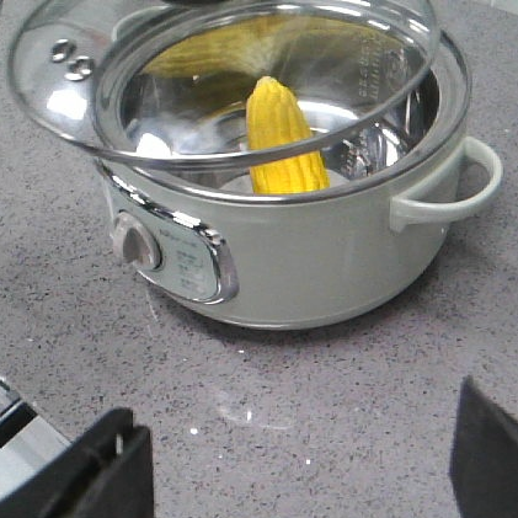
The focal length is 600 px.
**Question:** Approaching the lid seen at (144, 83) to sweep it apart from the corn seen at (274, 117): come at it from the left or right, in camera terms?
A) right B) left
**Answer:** A

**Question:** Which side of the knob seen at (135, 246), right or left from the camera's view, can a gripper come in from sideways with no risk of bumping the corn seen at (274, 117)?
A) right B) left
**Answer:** B

